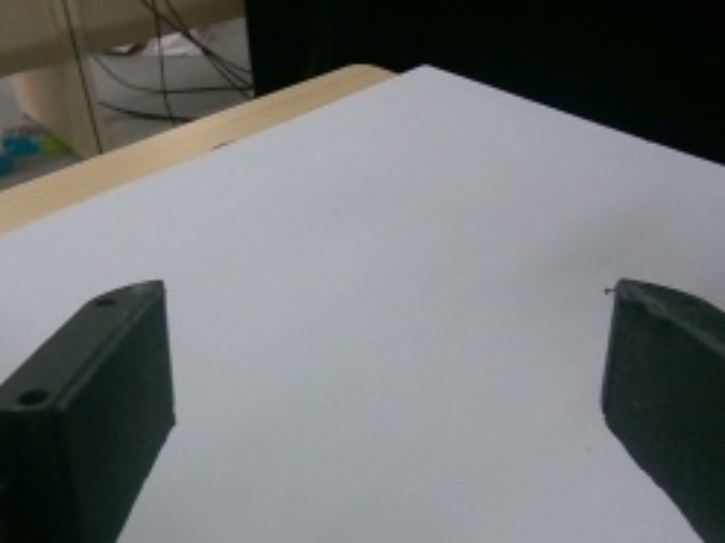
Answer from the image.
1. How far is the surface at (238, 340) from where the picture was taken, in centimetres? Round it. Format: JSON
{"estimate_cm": 35}
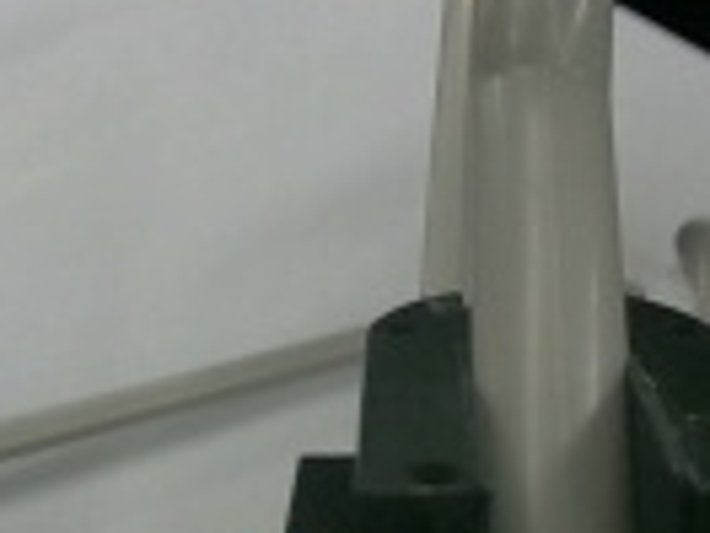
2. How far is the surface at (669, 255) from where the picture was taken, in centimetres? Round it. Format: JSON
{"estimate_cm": 41}
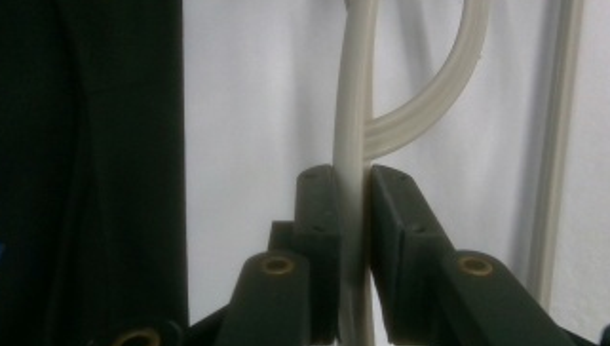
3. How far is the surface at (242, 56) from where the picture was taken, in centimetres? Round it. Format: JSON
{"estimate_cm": 19}
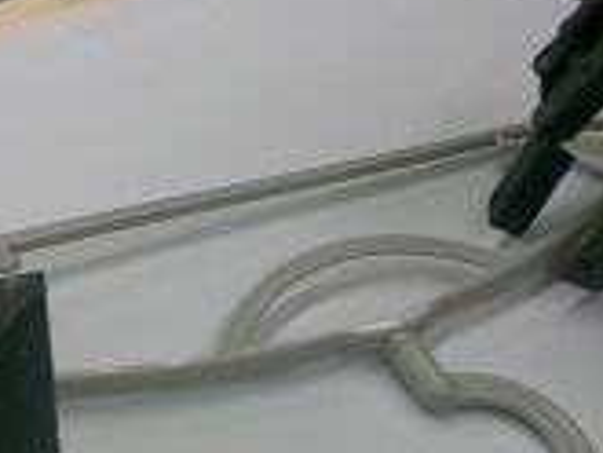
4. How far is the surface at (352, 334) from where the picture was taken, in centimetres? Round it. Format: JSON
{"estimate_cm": 27}
